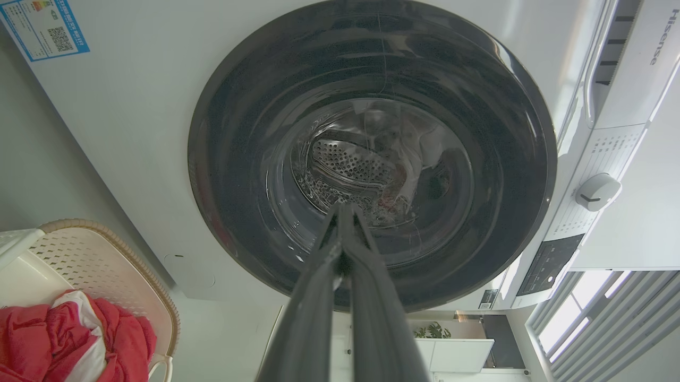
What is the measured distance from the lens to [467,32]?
0.245 m

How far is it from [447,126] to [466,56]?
81 millimetres

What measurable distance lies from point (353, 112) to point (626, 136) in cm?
34.6

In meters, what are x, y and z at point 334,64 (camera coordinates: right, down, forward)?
(-0.007, -0.156, 0.289)

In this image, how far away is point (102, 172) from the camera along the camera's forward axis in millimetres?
451

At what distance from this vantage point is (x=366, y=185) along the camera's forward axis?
43.6cm

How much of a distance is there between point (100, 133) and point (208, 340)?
26.77 inches

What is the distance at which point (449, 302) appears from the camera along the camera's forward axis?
45.8cm

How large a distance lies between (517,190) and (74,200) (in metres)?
0.682

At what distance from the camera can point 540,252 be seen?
0.412 metres

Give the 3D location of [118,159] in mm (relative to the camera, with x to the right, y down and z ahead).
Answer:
(-380, -73, 428)

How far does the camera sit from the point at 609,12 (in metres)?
0.233

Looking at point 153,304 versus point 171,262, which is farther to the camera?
point 171,262

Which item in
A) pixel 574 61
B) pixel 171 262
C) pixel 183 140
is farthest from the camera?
pixel 171 262

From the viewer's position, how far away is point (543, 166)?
0.982ft

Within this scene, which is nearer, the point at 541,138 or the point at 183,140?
the point at 541,138

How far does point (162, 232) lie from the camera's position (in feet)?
1.699

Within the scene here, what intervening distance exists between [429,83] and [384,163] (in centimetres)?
14.4

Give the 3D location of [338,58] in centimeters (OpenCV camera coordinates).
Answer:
(-0.2, -16.0, 28.3)

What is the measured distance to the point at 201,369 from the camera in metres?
0.768

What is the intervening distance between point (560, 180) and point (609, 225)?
13.7 cm

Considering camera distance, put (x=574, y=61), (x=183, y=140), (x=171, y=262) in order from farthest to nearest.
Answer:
(x=171, y=262)
(x=183, y=140)
(x=574, y=61)

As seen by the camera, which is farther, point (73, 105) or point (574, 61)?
point (73, 105)
